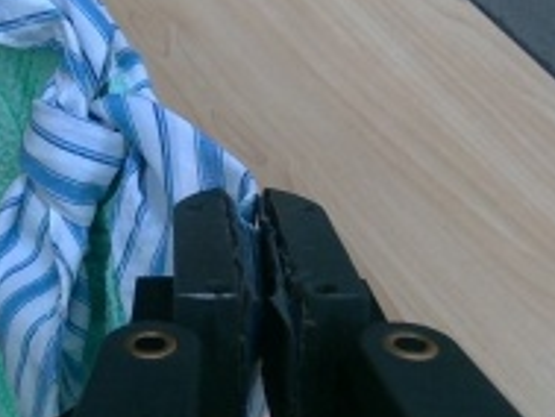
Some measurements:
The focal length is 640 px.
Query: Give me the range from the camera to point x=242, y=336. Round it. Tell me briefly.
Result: Close to 8 centimeters.
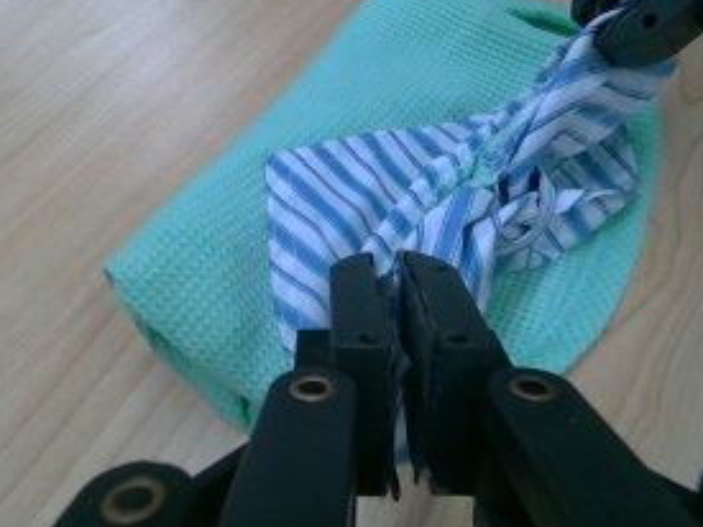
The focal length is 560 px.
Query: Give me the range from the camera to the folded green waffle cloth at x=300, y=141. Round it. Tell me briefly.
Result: Close to 18 centimeters.
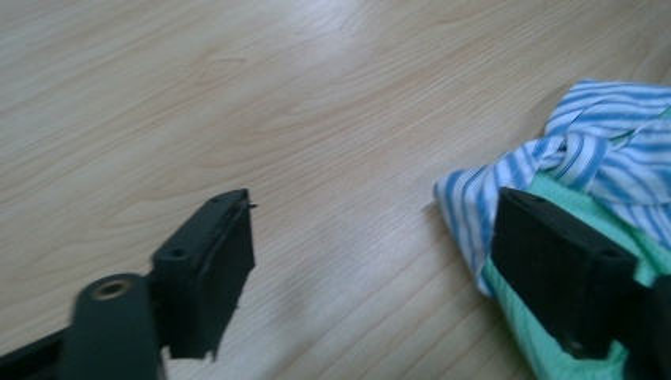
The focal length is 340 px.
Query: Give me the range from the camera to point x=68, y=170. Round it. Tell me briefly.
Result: Close to 17 centimeters.
